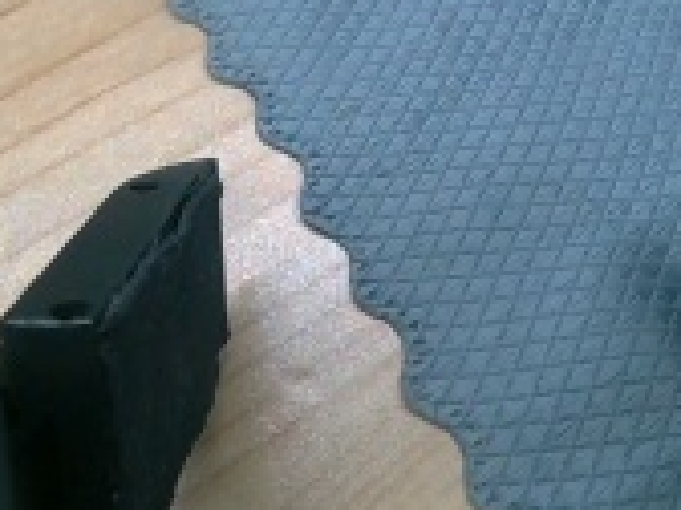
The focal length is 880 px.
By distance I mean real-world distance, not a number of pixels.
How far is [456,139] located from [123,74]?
0.049 m

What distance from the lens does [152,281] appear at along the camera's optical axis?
0.074 meters

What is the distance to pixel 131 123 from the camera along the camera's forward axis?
0.404 feet

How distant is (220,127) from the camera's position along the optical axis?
0.122 metres

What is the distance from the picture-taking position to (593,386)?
0.341 feet

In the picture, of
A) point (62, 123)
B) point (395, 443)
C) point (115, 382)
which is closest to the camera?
point (115, 382)

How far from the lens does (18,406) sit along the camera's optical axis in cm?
6.8

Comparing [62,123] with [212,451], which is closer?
[212,451]

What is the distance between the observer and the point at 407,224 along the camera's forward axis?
114 mm

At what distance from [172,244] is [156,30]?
62mm

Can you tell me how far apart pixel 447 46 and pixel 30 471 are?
0.084 metres

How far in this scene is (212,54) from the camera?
128 mm

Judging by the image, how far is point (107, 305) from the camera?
0.067 meters

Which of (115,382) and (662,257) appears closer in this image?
(115,382)

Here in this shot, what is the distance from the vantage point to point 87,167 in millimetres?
120

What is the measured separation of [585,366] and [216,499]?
0.045m

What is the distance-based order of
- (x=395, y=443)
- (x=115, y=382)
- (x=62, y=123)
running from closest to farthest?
(x=115, y=382)
(x=395, y=443)
(x=62, y=123)

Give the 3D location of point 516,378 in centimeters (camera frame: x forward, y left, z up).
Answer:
(10.5, -2.1, -1.4)

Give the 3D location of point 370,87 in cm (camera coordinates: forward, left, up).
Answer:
(12.4, -0.4, 2.4)

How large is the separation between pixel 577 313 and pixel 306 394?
0.034m

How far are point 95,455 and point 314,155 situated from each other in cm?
6.0

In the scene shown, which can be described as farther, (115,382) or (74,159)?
(74,159)

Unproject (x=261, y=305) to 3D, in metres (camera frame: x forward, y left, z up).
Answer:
(0.111, 0.010, -0.006)
